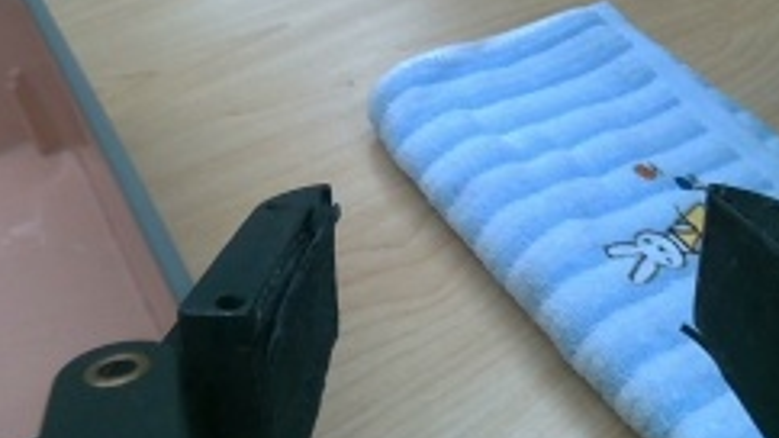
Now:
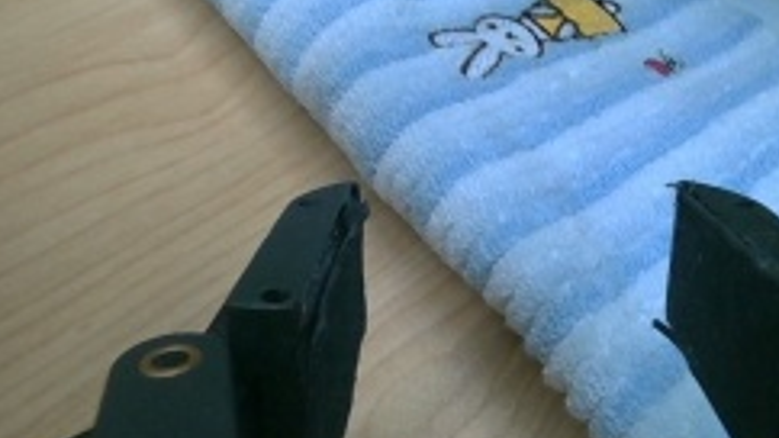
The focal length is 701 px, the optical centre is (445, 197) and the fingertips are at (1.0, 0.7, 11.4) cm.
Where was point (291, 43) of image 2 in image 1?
[507, 250]
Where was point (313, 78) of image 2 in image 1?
[525, 278]
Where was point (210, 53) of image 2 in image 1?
[431, 244]
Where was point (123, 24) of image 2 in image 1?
[366, 217]
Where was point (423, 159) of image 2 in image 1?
[613, 348]
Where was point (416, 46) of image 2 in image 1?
[598, 258]
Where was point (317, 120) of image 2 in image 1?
[522, 307]
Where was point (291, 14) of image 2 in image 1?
[505, 228]
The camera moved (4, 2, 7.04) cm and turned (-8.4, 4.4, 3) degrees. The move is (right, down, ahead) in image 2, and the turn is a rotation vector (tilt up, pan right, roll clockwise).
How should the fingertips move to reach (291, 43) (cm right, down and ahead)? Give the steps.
In image 1: (507, 250)
Lens distortion: small
With the camera's turn undone = (507, 250) rotated by (8.4, -4.4, -3) degrees = (453, 145)
Shift in x = 453 - 291 = 162 px
Pixels from centre = 453 - 445 = 8 px
Depth = (focal length × move right - pixels from centre × move ahead) / shift = (701 × 4 - 8 × 7.04) / 162 = (2804 - 56.32) / 162 = 2747.68 / 162 = 17.0 cm
Right of the camera = (x - centre x) × depth / focal length = (291 - 445) × 17.0 / 701 = -3.7 cm
Down from the camera = (y - centre y) × depth / focal length = (43 - 197) × 17.0 / 701 = -3.7 cm
Offset = (right, down, depth) - fingertips = (-3.7, -3.7, 17.0) - (1.0, 0.7, 11.4) = (-4.7, -4.4, 5.6) cm
Between the fingers? no
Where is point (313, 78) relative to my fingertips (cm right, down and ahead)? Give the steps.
In image 1: (525, 278)
Lens distortion: small
With the camera's turn undone = (525, 278) rotated by (8.4, -4.4, -3) degrees = (472, 172)
Shift in x = 472 - 313 = 159 px
Pixels from centre = 472 - 445 = 27 px
Depth = (focal length × move right - pixels from centre × move ahead) / shift = (701 × 4 - 27 × 7.04) / 159 = (2804 - 190.08) / 159 = 2613.92 / 159 = 16.4 cm
Right of the camera = (x - centre x) × depth / focal length = (313 - 445) × 16.4 / 701 = -3.1 cm
Down from the camera = (y - centre y) × depth / focal length = (78 - 197) × 16.4 / 701 = -2.8 cm
Offset = (right, down, depth) - fingertips = (-3.1, -2.8, 16.4) - (1.0, 0.7, 11.4) = (-4.1, -3.5, 5.0) cm
Between the fingers? no
